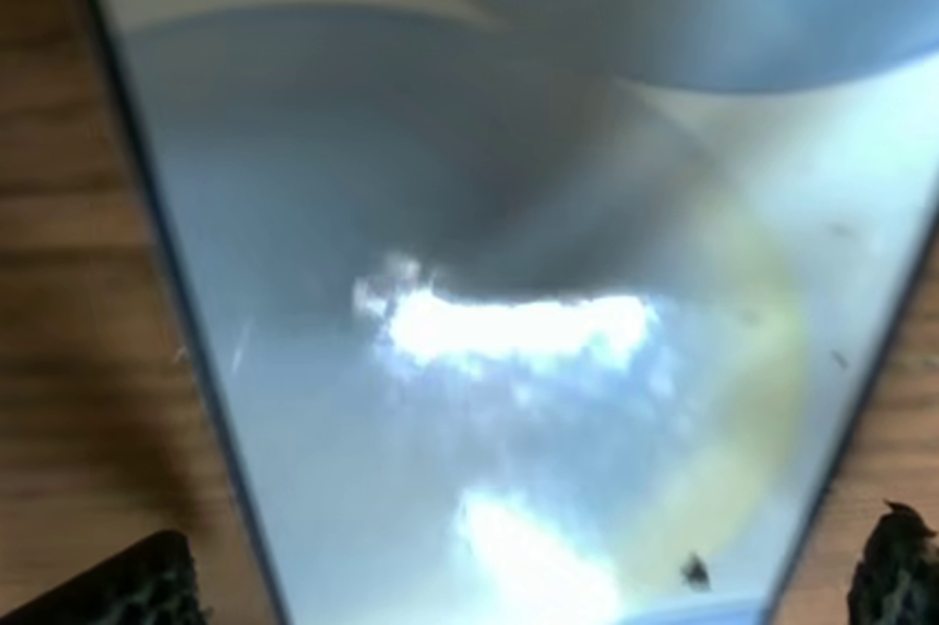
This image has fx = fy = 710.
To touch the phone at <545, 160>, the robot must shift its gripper 0.004 m to the right, 0.057 m up and 0.008 m back.
